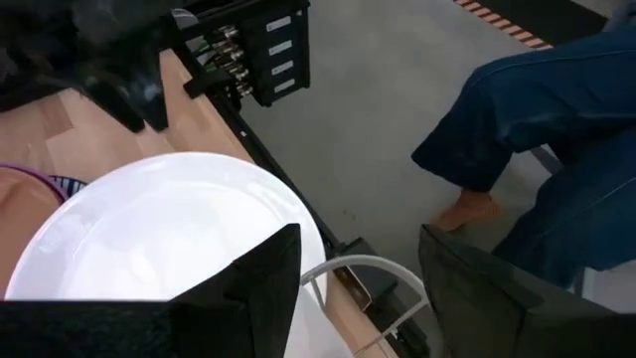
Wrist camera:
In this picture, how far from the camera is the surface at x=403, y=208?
113.0 centimeters
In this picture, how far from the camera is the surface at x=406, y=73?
147.6 centimeters
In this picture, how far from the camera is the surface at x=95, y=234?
27.1 centimeters
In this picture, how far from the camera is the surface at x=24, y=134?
38.4 centimeters
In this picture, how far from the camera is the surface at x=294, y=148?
126.4 centimeters
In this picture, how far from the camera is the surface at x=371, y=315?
26.0 centimeters
